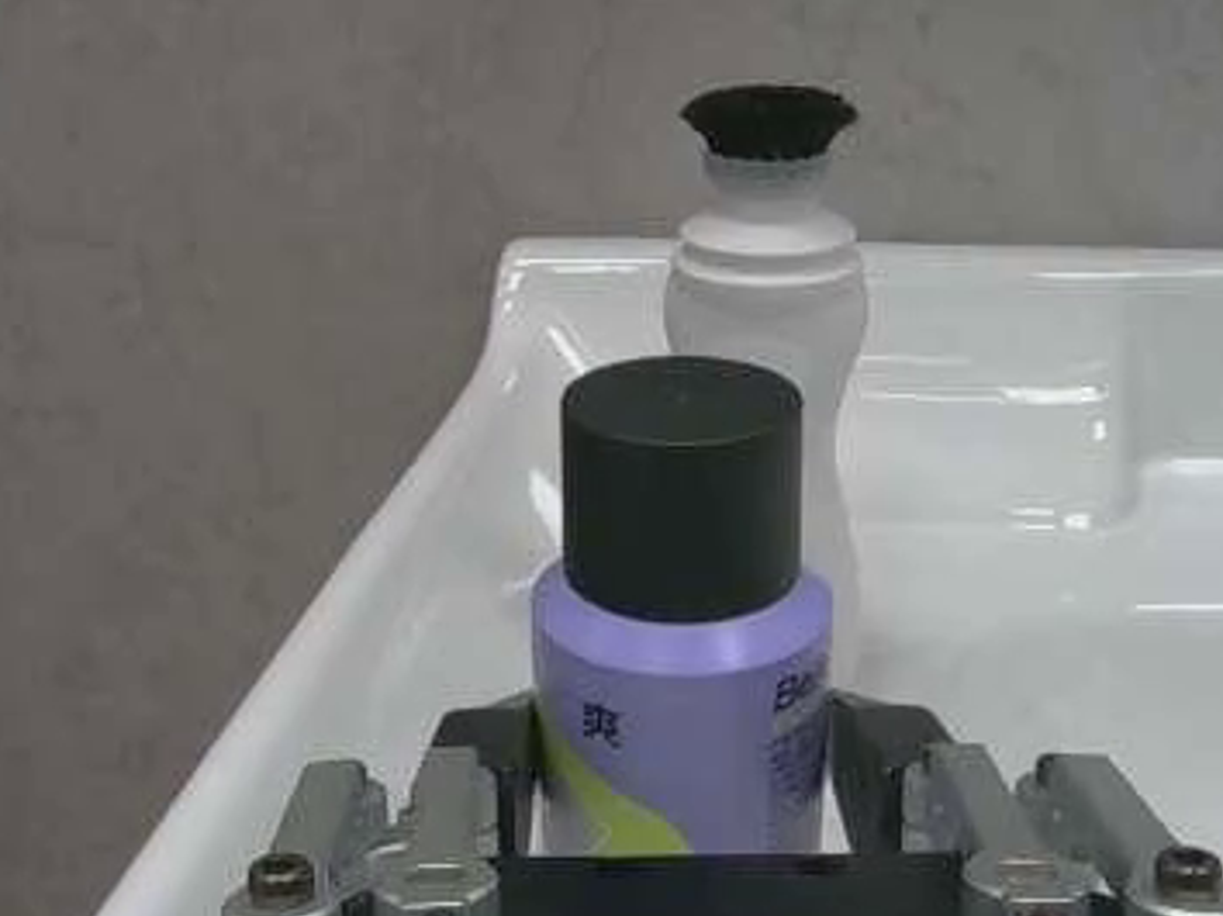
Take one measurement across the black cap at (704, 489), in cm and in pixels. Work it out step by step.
Physical size ≈ 3.2 cm
Endpoints: (564, 489), (799, 489)
Size in the image = 799 - 564 = 235 px
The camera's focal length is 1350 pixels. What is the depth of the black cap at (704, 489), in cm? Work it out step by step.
Depth = focal length · physical size / size in the image = 1350 · 3.2 / 235 = 18.4 cm
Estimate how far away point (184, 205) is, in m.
0.504
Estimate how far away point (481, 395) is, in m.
0.415
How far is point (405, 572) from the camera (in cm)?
31.9
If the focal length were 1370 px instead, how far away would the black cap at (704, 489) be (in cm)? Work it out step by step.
Depth = focal length · physical size / size in the image = 1370 · 3.2 / 235 = 18.7 cm
